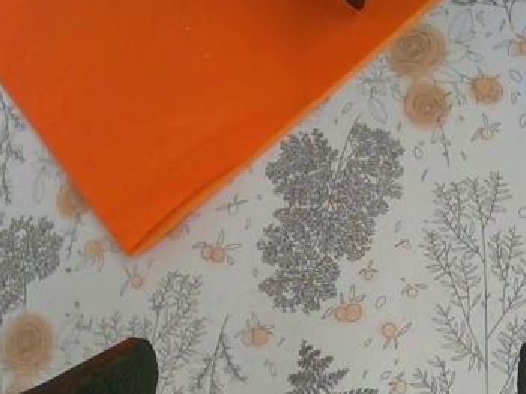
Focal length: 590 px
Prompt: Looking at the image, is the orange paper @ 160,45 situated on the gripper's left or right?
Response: left

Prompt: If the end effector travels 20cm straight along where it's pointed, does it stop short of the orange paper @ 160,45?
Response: yes

